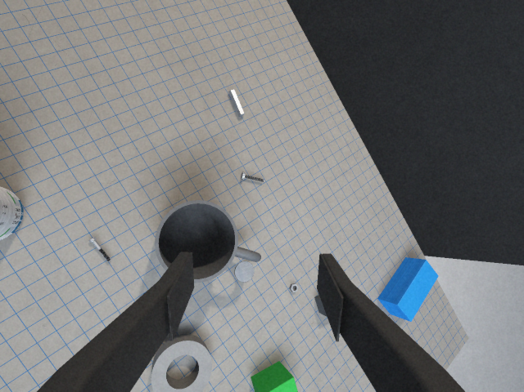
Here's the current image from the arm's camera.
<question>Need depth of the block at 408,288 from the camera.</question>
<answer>Around 36.4 centimetres</answer>
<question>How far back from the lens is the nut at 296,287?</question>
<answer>Around 34.0 centimetres</answer>
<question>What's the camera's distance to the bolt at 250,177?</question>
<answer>Around 33.1 centimetres</answer>
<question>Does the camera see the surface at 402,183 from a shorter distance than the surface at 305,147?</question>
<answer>No</answer>
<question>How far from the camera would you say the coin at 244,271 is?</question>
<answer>Around 31.9 centimetres</answer>
